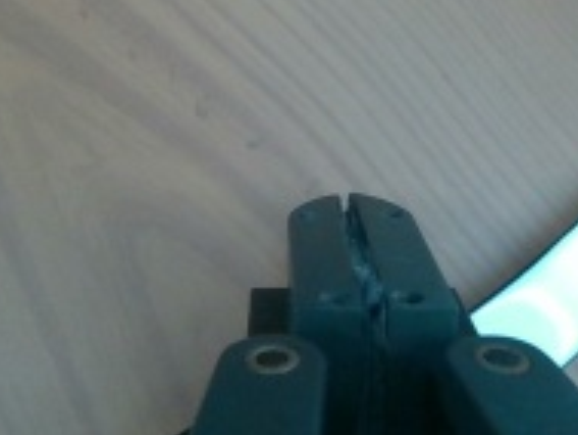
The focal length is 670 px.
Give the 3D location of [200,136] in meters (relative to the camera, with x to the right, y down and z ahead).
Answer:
(-0.016, -0.015, 0.121)

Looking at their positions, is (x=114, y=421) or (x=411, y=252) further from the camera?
(x=114, y=421)

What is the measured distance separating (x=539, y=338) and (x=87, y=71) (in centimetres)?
9.4

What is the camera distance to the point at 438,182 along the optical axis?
118mm

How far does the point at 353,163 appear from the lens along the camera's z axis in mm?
119

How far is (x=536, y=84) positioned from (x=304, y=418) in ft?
0.27

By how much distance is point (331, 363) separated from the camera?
0.251 feet

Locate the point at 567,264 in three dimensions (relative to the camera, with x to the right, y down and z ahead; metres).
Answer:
(0.047, 0.008, 0.113)

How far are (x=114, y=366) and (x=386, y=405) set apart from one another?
5.8 cm

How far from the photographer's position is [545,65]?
0.392ft

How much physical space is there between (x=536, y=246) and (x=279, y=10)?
63 mm

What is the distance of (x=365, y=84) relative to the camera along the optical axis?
0.12 metres

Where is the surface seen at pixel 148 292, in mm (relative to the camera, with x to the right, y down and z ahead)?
(-25, 13, 118)

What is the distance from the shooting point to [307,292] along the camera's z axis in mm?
79

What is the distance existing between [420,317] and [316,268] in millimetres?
15

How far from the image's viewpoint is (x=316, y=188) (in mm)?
119

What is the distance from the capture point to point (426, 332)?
75 mm

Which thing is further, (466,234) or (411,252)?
(466,234)

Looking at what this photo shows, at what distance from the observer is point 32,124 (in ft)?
0.41

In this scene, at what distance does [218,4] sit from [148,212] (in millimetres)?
41

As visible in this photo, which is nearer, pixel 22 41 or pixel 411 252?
pixel 411 252
